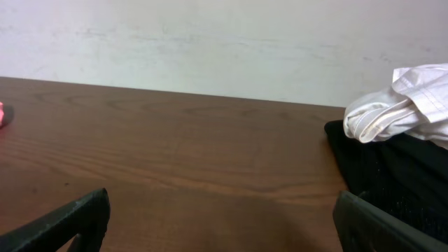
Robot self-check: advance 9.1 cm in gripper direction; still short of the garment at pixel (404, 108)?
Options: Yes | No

Yes

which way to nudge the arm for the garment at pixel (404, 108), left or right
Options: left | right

right

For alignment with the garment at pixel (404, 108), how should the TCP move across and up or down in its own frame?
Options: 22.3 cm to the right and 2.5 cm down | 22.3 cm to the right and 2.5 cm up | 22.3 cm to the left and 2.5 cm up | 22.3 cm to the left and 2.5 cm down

22.3 cm to the right and 2.5 cm down

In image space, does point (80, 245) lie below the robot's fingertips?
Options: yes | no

yes

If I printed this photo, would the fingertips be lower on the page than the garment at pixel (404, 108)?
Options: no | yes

yes

